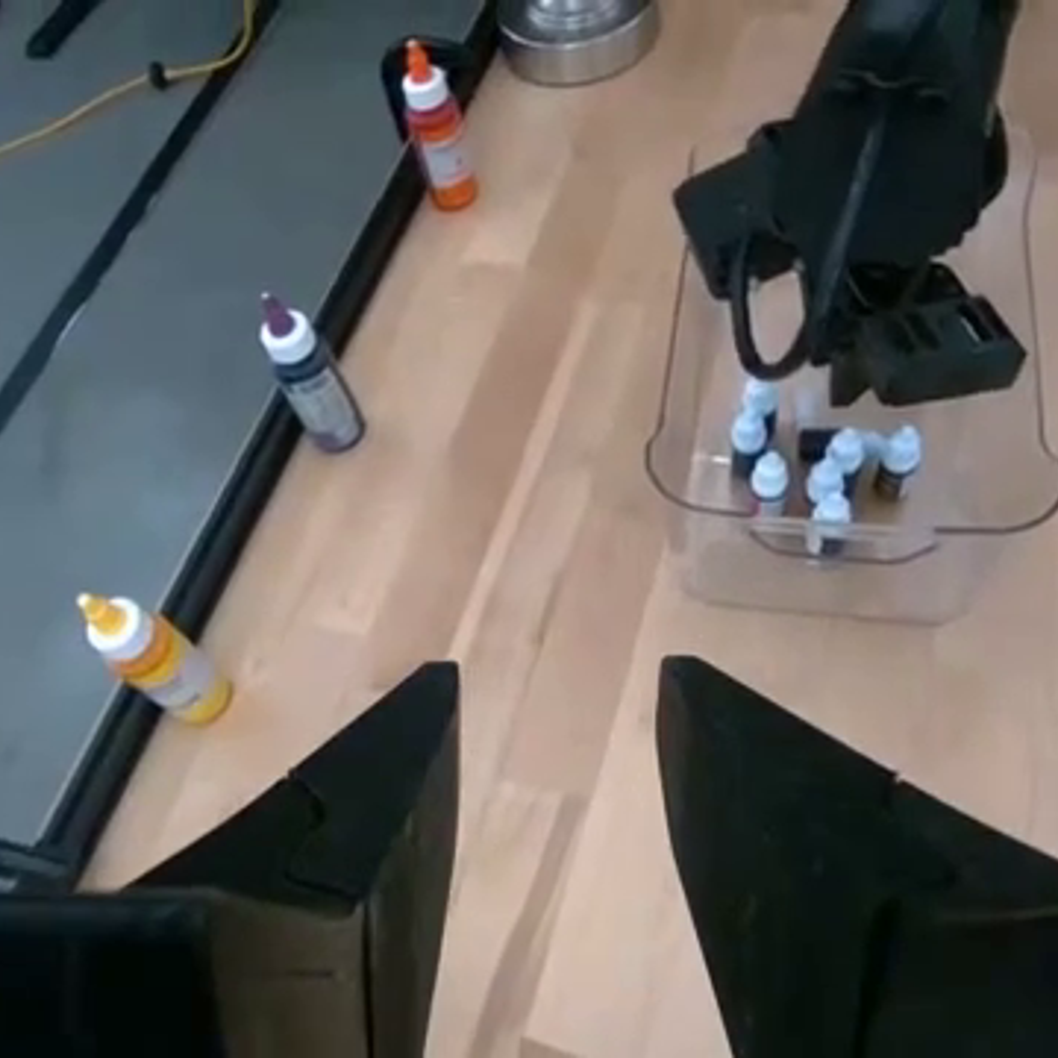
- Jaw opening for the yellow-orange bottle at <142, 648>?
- 3.3 centimeters
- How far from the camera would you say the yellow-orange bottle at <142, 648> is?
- 44.8 centimeters
